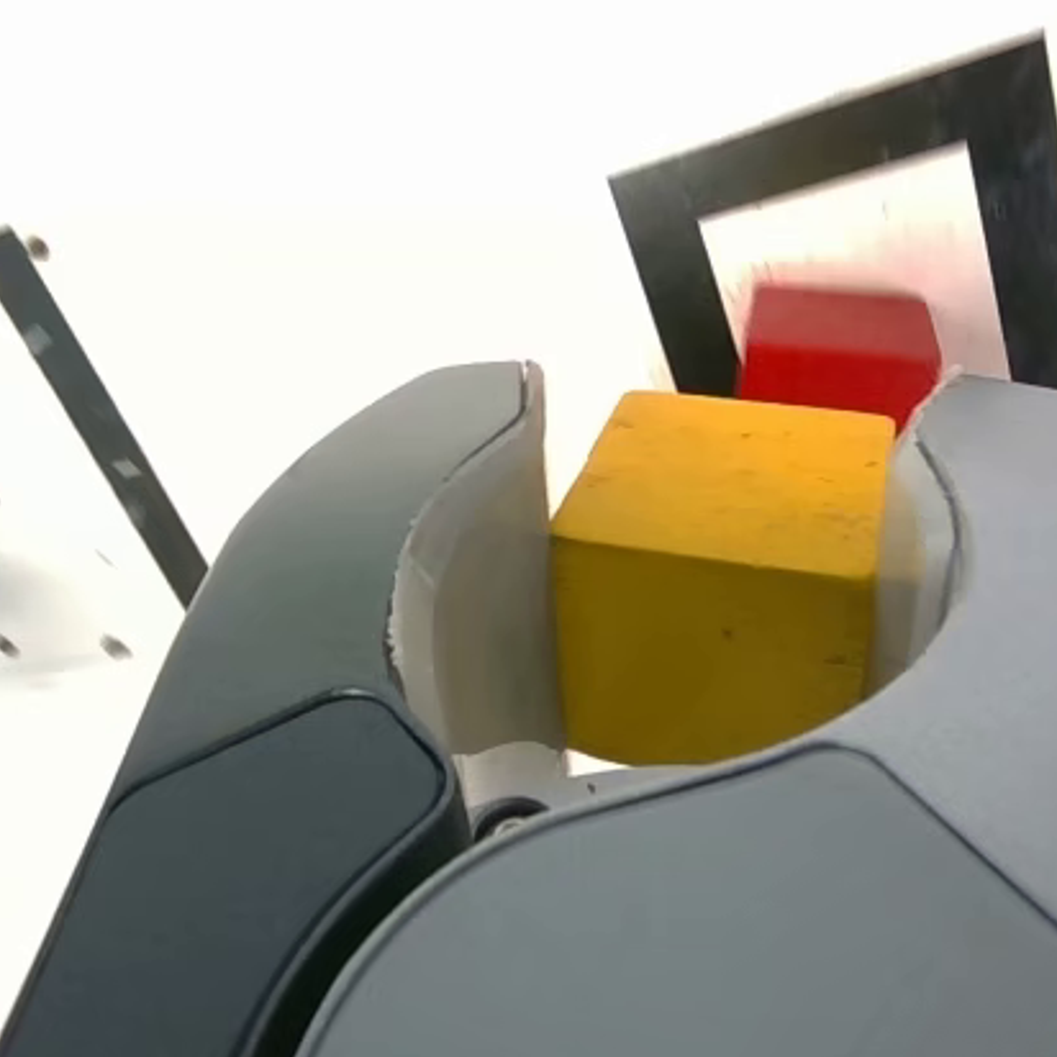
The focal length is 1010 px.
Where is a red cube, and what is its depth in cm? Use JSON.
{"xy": [822, 345], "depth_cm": 20.8}
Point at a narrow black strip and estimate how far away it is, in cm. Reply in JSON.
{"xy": [11, 275], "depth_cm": 29.8}
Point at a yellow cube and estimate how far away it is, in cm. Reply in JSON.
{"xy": [706, 665], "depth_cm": 11.6}
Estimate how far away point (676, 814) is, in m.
0.06
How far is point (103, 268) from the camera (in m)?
0.29
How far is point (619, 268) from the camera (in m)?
0.25
